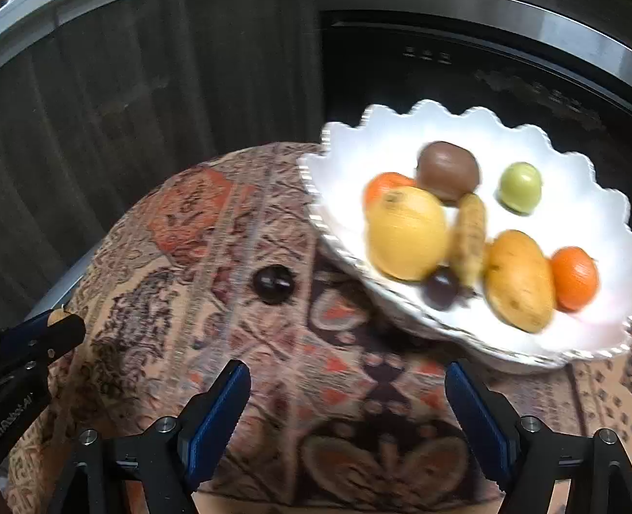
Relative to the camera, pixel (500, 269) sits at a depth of 6.5 inches.
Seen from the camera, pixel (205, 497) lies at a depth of 4.6 inches.
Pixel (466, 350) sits 6.6 inches from the camera.
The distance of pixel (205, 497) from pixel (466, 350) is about 7.2 inches.
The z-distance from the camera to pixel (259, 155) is 14.0 inches.
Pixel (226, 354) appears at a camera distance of 7.1 inches.
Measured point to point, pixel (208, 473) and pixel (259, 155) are 13.7 inches apart.
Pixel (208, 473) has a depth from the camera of 2.6 inches.
